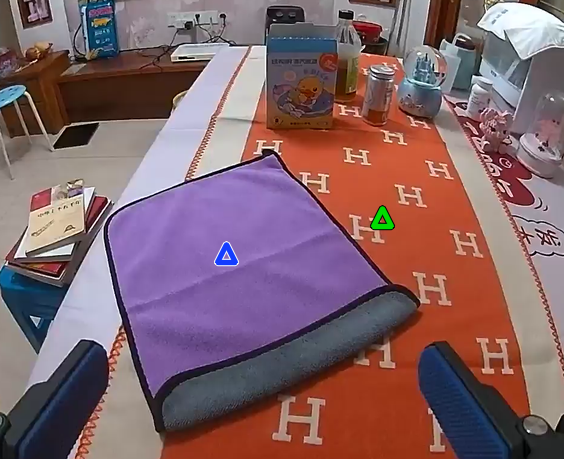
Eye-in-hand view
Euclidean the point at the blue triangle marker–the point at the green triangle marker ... 0.226 meters
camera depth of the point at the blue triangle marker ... 0.446 meters
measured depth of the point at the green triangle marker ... 0.513 meters
